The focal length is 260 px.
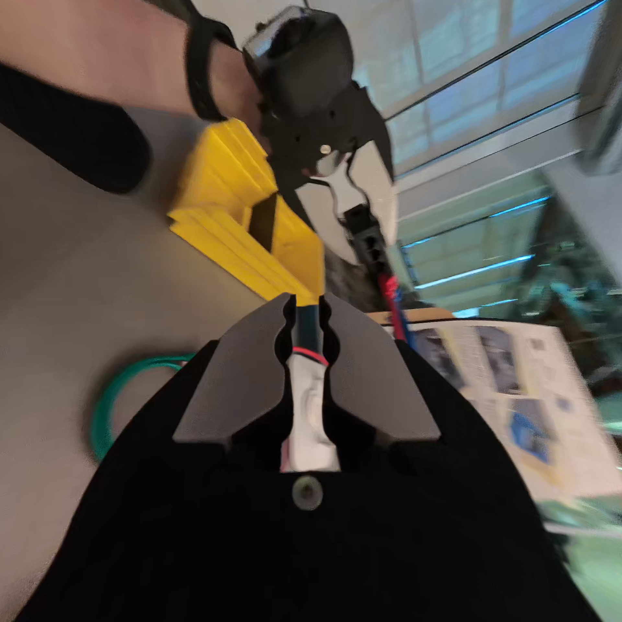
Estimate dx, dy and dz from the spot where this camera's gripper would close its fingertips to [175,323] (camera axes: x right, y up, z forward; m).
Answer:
(-0.177, -0.023, 0.199)

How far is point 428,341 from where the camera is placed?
492mm

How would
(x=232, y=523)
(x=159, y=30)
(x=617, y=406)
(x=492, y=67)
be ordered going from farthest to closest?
1. (x=617, y=406)
2. (x=492, y=67)
3. (x=159, y=30)
4. (x=232, y=523)

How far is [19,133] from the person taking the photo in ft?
0.811

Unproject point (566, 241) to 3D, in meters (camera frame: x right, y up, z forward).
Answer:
(3.244, 0.883, 3.314)

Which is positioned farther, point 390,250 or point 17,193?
point 390,250

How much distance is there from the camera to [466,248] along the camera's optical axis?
15.248ft

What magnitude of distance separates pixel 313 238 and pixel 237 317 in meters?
0.283

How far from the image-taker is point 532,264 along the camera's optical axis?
4.969 metres

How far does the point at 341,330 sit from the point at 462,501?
0.061m

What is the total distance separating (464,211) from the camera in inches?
129.17

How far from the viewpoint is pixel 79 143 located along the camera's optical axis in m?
0.279

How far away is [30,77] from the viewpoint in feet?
0.830

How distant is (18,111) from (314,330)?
58.6cm

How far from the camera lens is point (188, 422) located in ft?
0.221

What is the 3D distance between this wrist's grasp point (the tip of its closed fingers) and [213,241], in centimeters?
29.8

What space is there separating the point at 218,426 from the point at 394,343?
6.3 cm

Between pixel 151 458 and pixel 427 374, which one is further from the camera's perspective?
pixel 427 374

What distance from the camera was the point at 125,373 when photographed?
0.877 ft

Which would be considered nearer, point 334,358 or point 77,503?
point 334,358

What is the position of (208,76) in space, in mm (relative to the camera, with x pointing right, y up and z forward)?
(-84, 192, 214)

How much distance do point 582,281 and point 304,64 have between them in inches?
186.36

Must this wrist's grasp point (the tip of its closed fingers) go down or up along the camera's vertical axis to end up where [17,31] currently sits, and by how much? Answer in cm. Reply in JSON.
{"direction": "up", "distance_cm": 20.2}

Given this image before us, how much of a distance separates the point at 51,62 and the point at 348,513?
0.361 m

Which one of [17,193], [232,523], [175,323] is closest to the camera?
[232,523]

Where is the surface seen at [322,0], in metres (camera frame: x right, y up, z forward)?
(0.086, 2.325, 1.952)

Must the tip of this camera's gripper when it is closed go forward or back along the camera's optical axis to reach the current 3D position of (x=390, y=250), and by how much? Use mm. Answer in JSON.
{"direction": "forward", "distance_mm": 4305}
